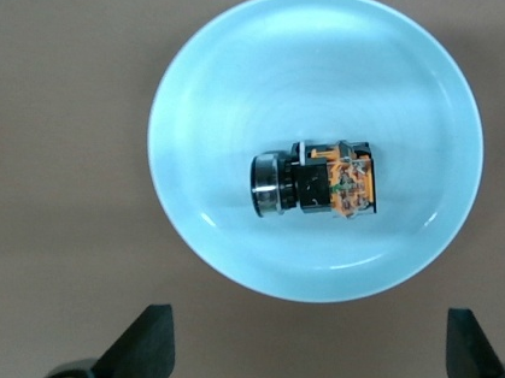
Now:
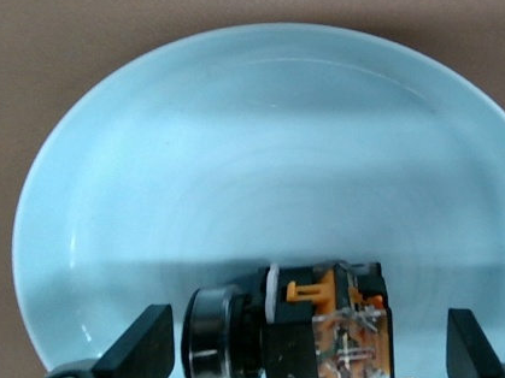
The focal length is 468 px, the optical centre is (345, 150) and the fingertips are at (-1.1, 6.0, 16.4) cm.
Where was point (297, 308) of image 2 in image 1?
[318, 159]
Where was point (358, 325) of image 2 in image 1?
[354, 168]
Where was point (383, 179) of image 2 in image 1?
[370, 89]
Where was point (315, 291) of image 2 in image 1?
[328, 153]
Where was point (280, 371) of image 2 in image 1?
[308, 196]
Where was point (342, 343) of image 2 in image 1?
[344, 180]
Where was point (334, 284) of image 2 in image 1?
[339, 150]
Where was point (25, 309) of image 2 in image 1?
[154, 169]
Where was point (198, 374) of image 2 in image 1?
[261, 202]
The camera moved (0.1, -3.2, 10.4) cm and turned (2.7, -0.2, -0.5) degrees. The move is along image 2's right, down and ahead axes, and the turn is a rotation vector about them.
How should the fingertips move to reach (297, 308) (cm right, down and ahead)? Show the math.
Same point in image 1: (318, 159)
Lens distortion: small
Without the rotation = (318, 159) rotated by (-2.7, 0.2, 0.5) degrees = (319, 181)
Parallax in y = 181 − 308 = -127 px
Pixels from centre = 181 − 150 = 31 px
Depth = (focal length × move down − pixels from centre × move ahead) / parallax = (468 × (-3.2) − 31 × 10.4) / (-127) = (-1497.6 − 322.4) / (-127) = -1820 / (-127) = 14.3 cm
Right of the camera = (x − centre x) × depth / focal length = (297 − 345) × 14.3 / 468 = -1.5 cm
Down from the camera = (y − centre y) × depth / focal length = (308 − 150) × 14.3 / 468 = 4.8 cm
From the fingertips = (right, down, depth) − fingertips = (-1.5, 4.8, 14.3) − (-1.1, 6.0, 16.4) = (-0.4, -1.2, -2.1) cm
Between the fingers? maybe
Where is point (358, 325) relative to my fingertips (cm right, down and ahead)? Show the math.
Same point in image 1: (354, 168)
Lens distortion: small
Without the rotation = (354, 168) rotated by (-2.7, 0.2, 0.5) degrees = (355, 190)
Parallax in y = 190 − 325 = -135 px
Pixels from centre = 190 − 150 = 40 px
Depth = (focal length × move down − pixels from centre × move ahead) / parallax = (468 × (-3.2) − 40 × 10.4) / (-135) = (-1497.6 − 416) / (-135) = -1913.6 / (-135) = 14.2 cm
Right of the camera = (x − centre x) × depth / focal length = (358 − 345) × 14.2 / 468 = 0.4 cm
Down from the camera = (y − centre y) × depth / focal length = (325 − 150) × 14.2 / 468 = 5.3 cm
From the fingertips = (right, down, depth) − fingertips = (0.4, 5.3, 14.2) − (-1.1, 6.0, 16.4) = (1.5, -0.7, -2.2) cm
Between the fingers? yes
